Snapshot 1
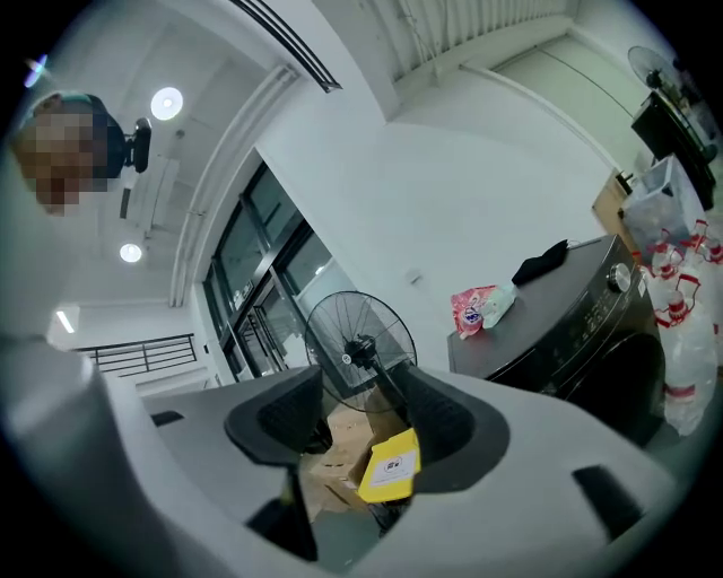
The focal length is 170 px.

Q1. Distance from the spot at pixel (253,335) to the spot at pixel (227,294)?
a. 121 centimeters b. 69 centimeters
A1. a.

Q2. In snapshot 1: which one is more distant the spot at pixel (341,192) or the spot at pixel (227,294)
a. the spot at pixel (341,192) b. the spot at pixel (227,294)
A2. b.

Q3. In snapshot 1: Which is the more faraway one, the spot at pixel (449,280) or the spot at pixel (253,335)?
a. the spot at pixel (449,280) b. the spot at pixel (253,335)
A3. b.

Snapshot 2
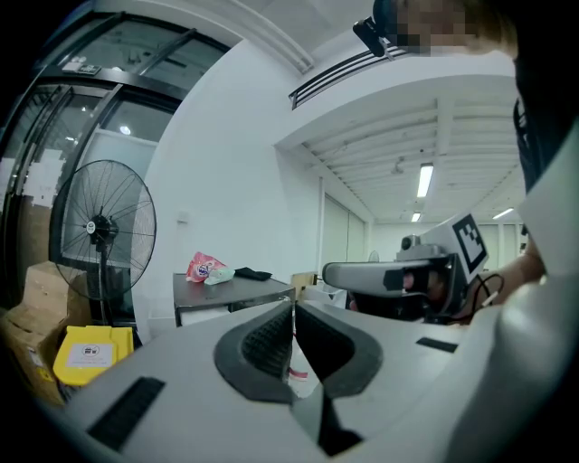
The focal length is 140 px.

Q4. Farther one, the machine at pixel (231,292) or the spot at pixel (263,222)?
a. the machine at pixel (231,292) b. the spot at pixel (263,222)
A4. b.

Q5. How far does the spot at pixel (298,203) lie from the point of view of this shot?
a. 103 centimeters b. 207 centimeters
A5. b.

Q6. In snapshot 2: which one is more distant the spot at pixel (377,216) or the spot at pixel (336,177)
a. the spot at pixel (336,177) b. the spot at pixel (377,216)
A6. b.

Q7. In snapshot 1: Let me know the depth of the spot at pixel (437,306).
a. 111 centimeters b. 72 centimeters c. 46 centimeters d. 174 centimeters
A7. a.

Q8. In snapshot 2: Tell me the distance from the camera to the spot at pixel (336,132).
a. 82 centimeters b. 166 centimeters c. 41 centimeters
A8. b.

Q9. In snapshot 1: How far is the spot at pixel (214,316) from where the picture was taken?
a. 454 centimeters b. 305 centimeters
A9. b.

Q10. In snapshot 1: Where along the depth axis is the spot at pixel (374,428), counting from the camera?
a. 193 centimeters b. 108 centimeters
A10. b.

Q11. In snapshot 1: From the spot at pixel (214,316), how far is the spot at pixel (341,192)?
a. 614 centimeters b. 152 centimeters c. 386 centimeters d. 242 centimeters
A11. c.

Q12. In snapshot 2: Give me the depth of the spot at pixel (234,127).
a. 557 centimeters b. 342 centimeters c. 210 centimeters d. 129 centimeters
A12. d.

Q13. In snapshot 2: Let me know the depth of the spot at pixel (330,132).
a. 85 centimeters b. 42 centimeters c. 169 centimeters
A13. c.

